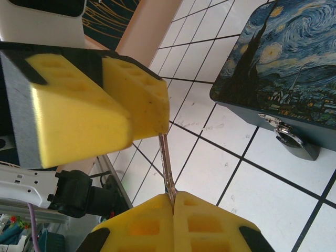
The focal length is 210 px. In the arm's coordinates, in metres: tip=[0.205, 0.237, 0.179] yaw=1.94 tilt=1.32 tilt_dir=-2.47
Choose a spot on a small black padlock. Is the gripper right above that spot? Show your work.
Small black padlock: at (294, 141)
Going straight down, the gripper lands at: (324, 251)
Offset right in the picture ≈ 0.027 m (measured parallel to the ground, though from here the point appears left of the landing spot)
Offset up in the picture ≈ 0.083 m
Picture right, in the arm's axes = (cos(yaw), sin(yaw)) = (cos(1.94), sin(1.94)) = (-0.361, 0.933)
Picture up, in the arm's axes = (-sin(yaw), cos(yaw)) = (-0.933, -0.361)
Move = offset right × picture right + offset up × picture up = 0.027 × (-0.361, 0.933) + 0.083 × (-0.933, -0.361) = (-0.087, -0.005) m
New position = tip + move = (0.205, 0.237) + (-0.087, -0.005) = (0.118, 0.232) m
Distance to move = √((-0.087)² + (-0.005)²) = 0.087 m
Lined up (within 0.02 m)? 0.087 ≥ 0.02, so no
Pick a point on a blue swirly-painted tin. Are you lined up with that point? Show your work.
Blue swirly-painted tin: at (284, 68)
Going straight down, the gripper lands at: (324, 251)
Offset right in the picture ≈ 0.057 m (measured parallel to the ground, though from here the point appears left of the landing spot)
Offset up in the picture ≈ 0.124 m
Picture right, in the arm's axes = (cos(yaw), sin(yaw)) = (cos(1.94), sin(1.94)) = (-0.361, 0.933)
Picture up, in the arm's axes = (-sin(yaw), cos(yaw)) = (-0.933, -0.361)
Move = offset right × picture right + offset up × picture up = 0.057 × (-0.361, 0.933) + 0.124 × (-0.933, -0.361) = (-0.136, 0.008) m
New position = tip + move = (0.205, 0.237) + (-0.136, 0.008) = (0.069, 0.245) m
Distance to move = √((-0.136)² + 0.008²) = 0.136 m
Lined up (within 0.02 m)? 0.136 ≥ 0.02, so no
